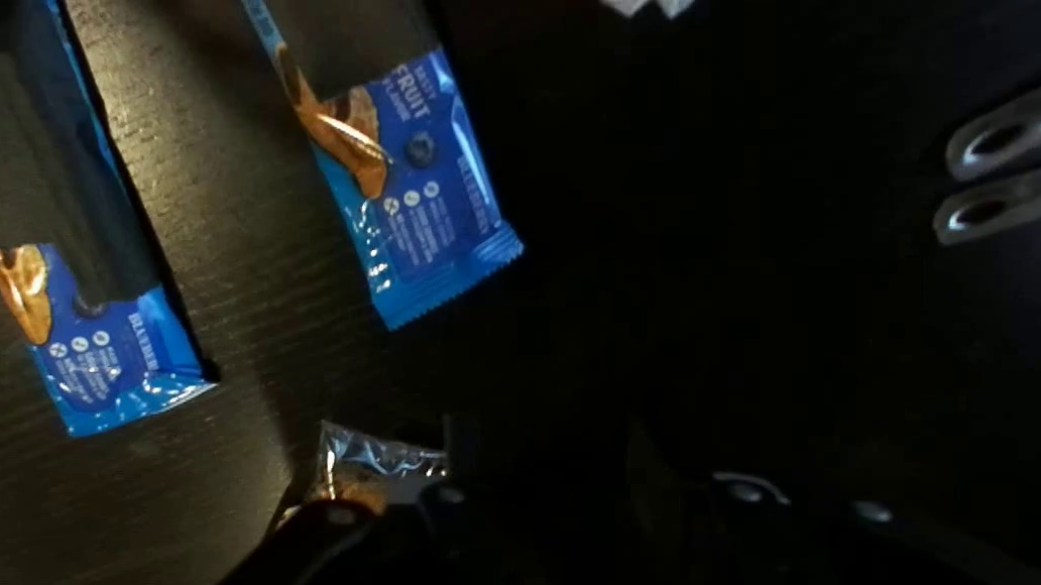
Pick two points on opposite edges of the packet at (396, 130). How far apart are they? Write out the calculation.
Real span ≈ 4.4 cm
Edges: (319, 164), (462, 102)
Span in pixels = √((462 − 319)² + (164 − 102)²) = 156 px
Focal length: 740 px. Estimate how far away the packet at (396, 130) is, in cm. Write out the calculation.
Distance = focal length × real span ÷ span in pixels = 740 × 4.4 ÷ 156 = 20.9 cm
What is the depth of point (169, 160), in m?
0.213
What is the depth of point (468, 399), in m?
0.267
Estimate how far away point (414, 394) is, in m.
0.262
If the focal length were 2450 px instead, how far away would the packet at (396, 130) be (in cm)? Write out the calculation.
Distance = focal length × real span ÷ span in pixels = 2450 × 4.4 ÷ 156 = 69.1 cm
